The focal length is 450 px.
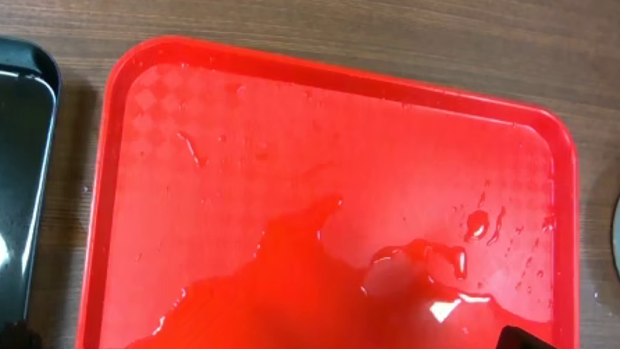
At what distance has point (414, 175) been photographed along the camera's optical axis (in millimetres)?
381

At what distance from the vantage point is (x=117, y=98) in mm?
297

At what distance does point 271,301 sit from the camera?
0.325 metres

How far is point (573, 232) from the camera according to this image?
0.421 meters

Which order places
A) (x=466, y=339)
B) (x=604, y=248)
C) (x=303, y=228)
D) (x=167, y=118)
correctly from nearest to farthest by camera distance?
(x=167, y=118) → (x=303, y=228) → (x=466, y=339) → (x=604, y=248)

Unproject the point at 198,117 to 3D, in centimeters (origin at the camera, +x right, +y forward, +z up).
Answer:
(-8.1, 32.2, 4.1)

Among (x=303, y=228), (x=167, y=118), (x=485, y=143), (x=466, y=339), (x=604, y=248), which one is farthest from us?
(x=604, y=248)

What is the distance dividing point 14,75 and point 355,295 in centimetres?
28.7

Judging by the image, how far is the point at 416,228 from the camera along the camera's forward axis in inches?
14.80

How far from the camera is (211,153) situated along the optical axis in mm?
323

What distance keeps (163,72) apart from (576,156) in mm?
370

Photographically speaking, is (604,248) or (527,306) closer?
(527,306)

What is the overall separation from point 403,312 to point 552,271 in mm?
156

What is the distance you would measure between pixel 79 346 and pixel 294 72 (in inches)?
9.45

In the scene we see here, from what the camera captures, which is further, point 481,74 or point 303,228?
point 481,74

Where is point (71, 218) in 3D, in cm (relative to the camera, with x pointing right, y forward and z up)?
(-15.9, 28.6, -2.9)

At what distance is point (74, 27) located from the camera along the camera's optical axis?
11.90 inches

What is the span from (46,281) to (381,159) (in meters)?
0.261

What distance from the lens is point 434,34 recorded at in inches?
16.11

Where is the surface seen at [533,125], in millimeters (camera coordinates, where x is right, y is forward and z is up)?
(202, 431, 44)

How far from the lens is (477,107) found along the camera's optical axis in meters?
0.405

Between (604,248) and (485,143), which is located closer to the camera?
(485,143)

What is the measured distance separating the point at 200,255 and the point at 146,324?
5.9cm
